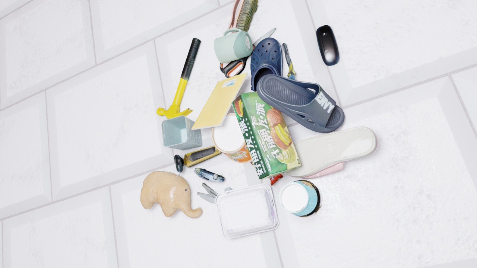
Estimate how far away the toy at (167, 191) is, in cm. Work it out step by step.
Edges: (143, 207), (200, 207)
Real span ≈ 18.4 cm
Span in the image = 200 - 143 = 57 px
Focal length ≈ 340 px
Depth = focal length * real span / span in the image = 340 * 18.4 / 57 = 109.8 cm
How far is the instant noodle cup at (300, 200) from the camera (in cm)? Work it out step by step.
Edges: (280, 198), (321, 198)
Real span ≈ 11.1 cm
Span in the image = 321 - 280 = 41 px
Depth = focal length * real span / span in the image = 340 * 11.1 / 41 = 92.0 cm
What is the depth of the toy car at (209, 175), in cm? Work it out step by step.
Edges: (194, 169), (223, 181)
Real span ≈ 10.0 cm
Span in the image = sqrt((223 - 194)^2 + (181 - 169)^2) = 31 px
Depth = focal length * real span / span in the image = 340 * 10.0 / 31 = 109.7 cm
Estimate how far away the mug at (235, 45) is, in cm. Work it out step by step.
Edges: (214, 50), (251, 39)
Real span ≈ 12.4 cm
Span in the image = sqrt((251 - 214)^2 + (50 - 39)^2) = 39 px
Depth = focal length * real span / span in the image = 340 * 12.4 / 39 = 108.1 cm
